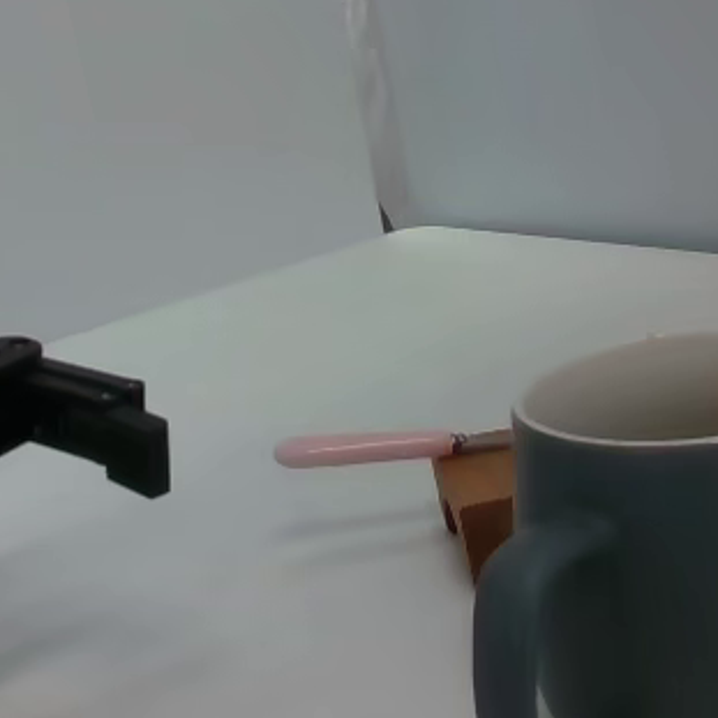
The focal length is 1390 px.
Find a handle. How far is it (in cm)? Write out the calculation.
Location: (331, 451)
Opposite edges: (275, 454), (452, 440)
Apparent size = sqrt((452 - 275)**2 + (454 - 440)**2) = 178 px
True size ~ 6.3 cm
Depth = focal length * true size / apparent size = 1390 * 6.3 / 178 = 49.2 cm
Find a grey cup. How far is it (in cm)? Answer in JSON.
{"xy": [705, 585], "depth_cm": 28.1}
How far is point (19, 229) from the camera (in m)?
0.92
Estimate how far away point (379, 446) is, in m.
0.47
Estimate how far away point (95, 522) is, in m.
0.57
